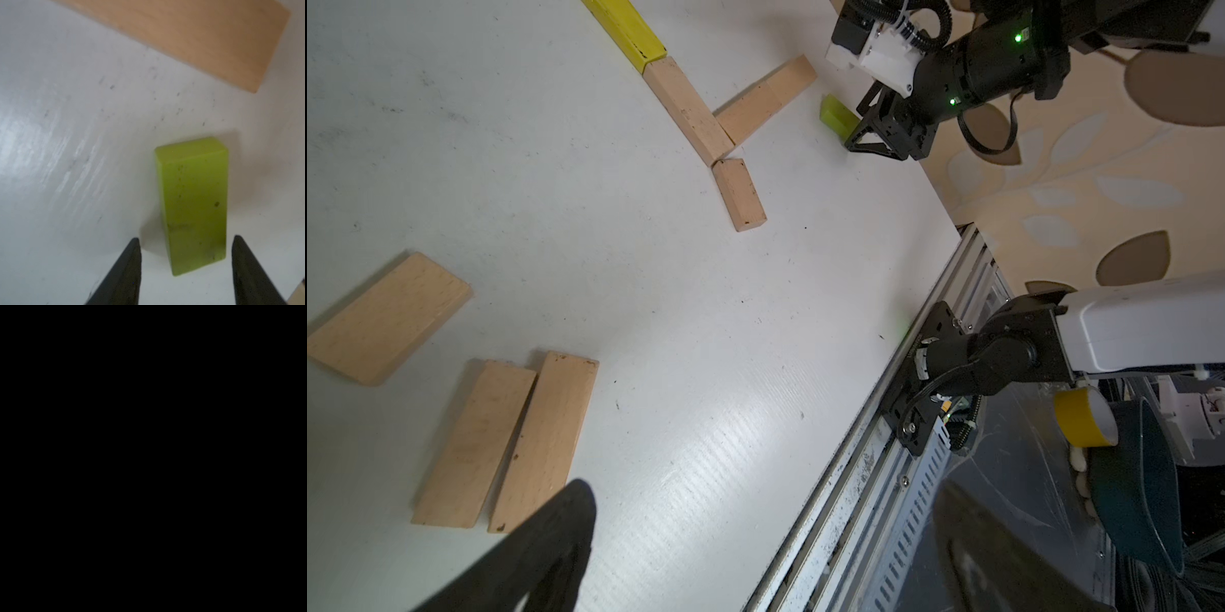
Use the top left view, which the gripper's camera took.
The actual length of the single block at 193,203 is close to 2.3 inches.
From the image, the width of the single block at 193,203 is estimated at 1.2 inches.
